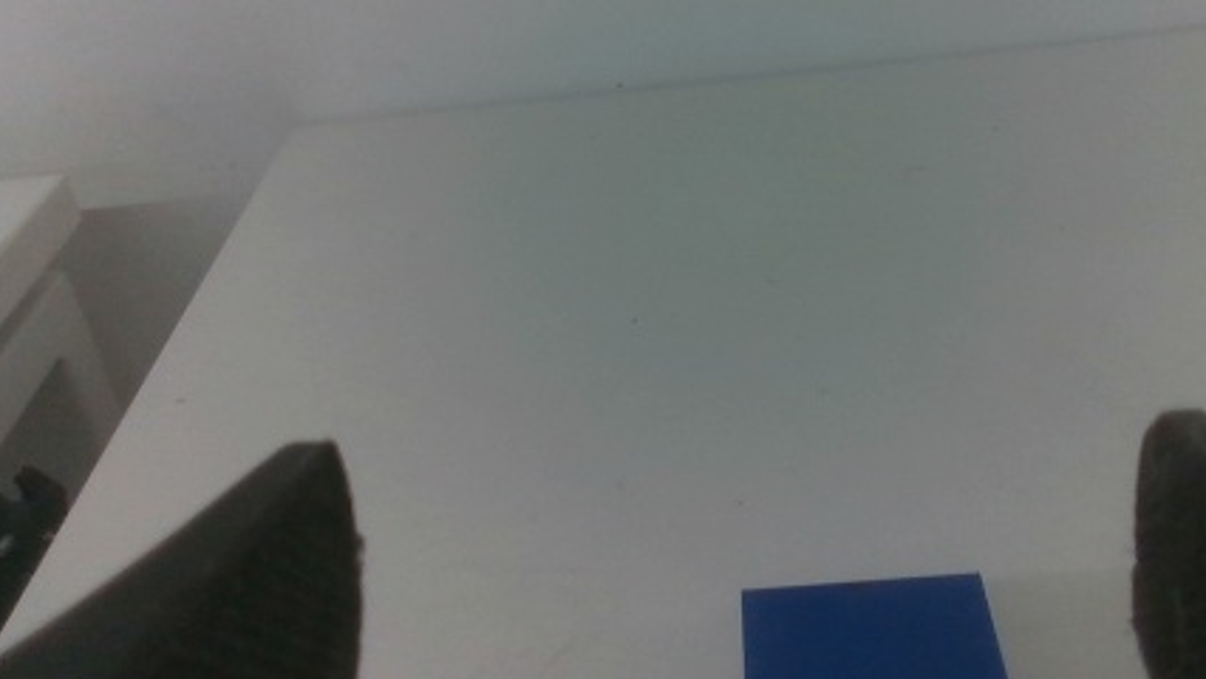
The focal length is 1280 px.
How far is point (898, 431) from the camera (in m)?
0.392
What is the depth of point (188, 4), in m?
0.606
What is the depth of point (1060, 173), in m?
0.517
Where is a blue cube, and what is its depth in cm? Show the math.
Location: (879, 640)
Edges: (743, 636), (995, 636)
Apparent size = 995 - 743 = 252 px
Actual size ≈ 5.0 cm
Depth = focal length × actual size / apparent size = 1280 × 5.0 / 252 = 25.4 cm
